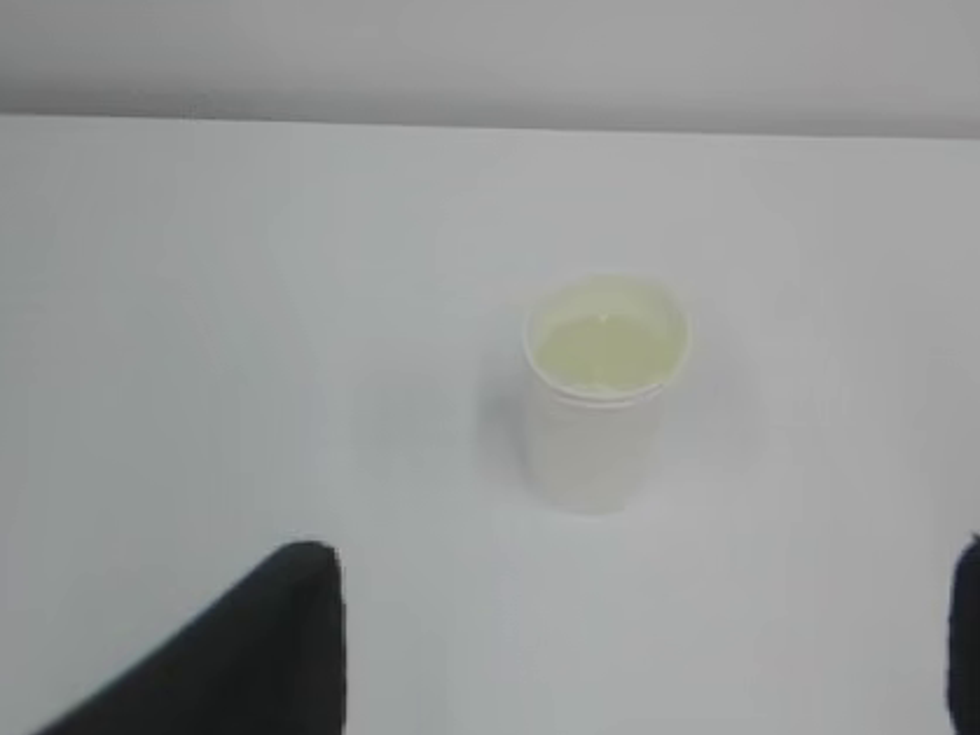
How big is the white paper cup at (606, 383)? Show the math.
Real span ≈ 10.0 cm
Edge pixels: (606, 277), (606, 511)
Apparent span = 511 − 277 = 234 px
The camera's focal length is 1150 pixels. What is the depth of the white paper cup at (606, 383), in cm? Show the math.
Depth = focal length × real span ÷ apparent span = 1150 × 10.0 ÷ 234 = 49.1 cm
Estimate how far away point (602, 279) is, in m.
0.487
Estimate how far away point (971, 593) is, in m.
0.112
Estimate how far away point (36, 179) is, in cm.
61.9
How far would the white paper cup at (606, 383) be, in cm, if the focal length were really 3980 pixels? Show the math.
Depth = focal length × real span ÷ apparent span = 3980 × 10.0 ÷ 234 = 170.1 cm
